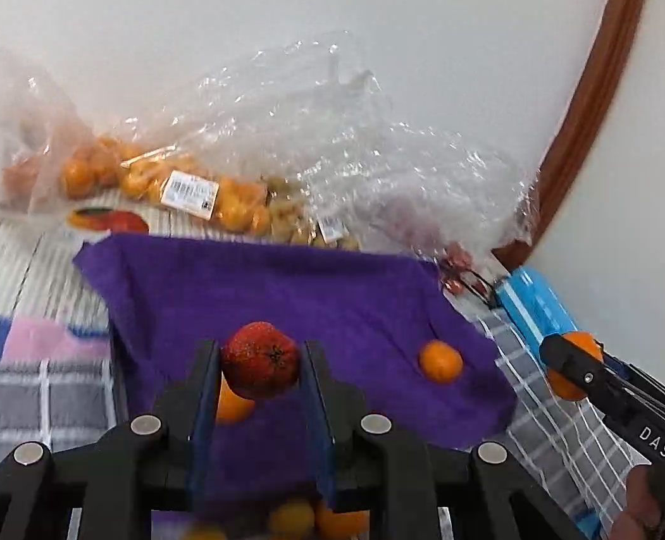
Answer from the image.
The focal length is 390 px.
**Question:** I want the depth gap: how far behind the surface at (286, 351) is the surface at (139, 133)?
**Answer:** 235 millimeters.

**Question:** How far into the scene is the surface at (332, 209), counting from the camera?
**Answer:** 429 millimeters.

**Question:** Is the surface at (61, 278) nearer to the point the photo was taken from than the surface at (513, 204)?
**Answer:** Yes.

**Question:** What's the distance to the surface at (357, 209) from the camera position?
**Answer:** 432 millimeters.

**Question:** Report the point-to-point distance between the surface at (357, 209) and the surface at (139, 133).
**Answer:** 252 millimeters.

**Question:** Tell me if the surface at (275, 298) is beyond 270 millimeters from the camera.
**Answer:** Yes.

**Question:** how far apart the surface at (286, 351) and the surface at (332, 209)
**Answer:** 325 millimeters.

**Question:** How far are the surface at (513, 204) and the surface at (275, 298) from each other?
**Answer:** 435 millimeters.

